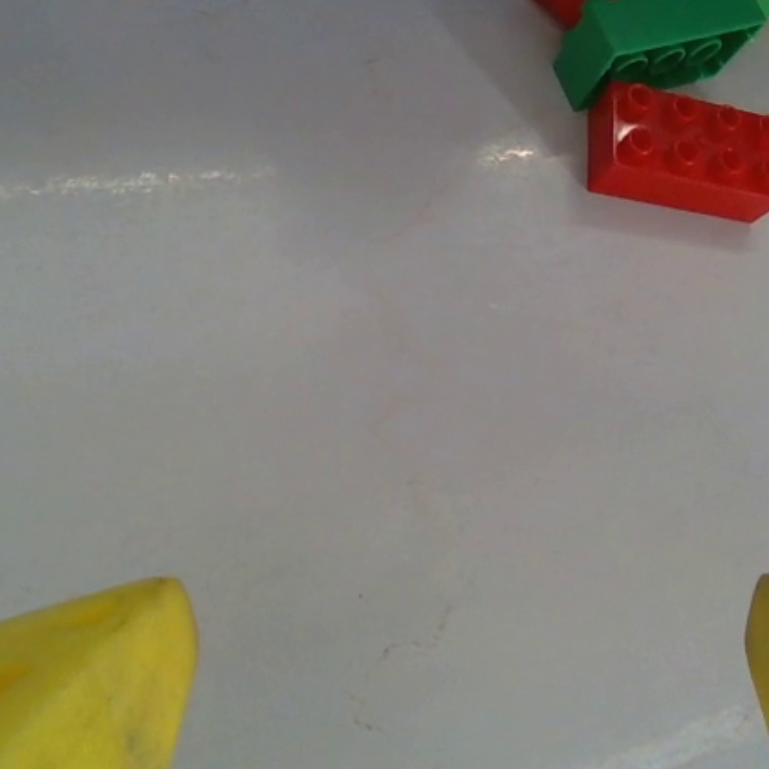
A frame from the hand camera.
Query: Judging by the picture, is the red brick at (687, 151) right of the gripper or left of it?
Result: Right
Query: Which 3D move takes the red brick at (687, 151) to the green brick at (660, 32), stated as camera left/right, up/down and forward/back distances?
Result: Left by 0.4 inches / up by 1.4 inches / back by 0.1 inches
